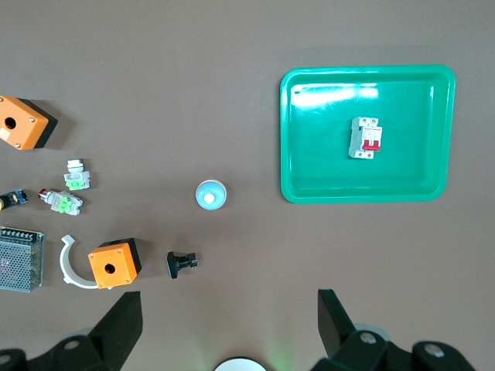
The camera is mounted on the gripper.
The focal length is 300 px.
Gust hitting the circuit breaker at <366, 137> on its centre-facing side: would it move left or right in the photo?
Right
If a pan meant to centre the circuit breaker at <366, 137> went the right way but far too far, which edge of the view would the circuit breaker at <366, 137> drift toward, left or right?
Left
